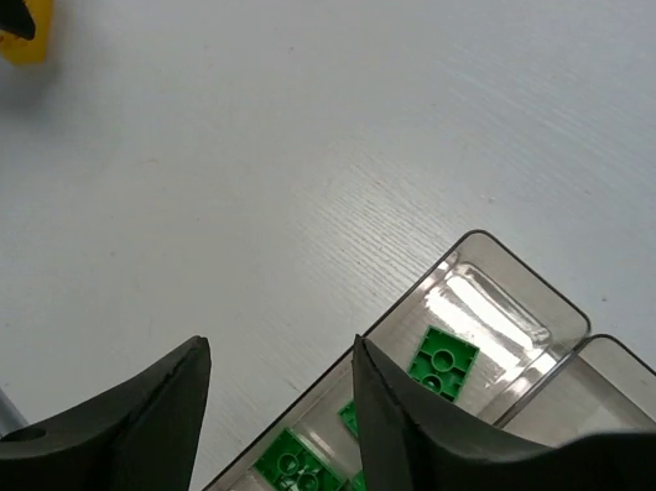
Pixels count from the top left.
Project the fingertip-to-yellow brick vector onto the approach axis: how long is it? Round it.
13 inches
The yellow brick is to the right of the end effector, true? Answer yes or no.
no
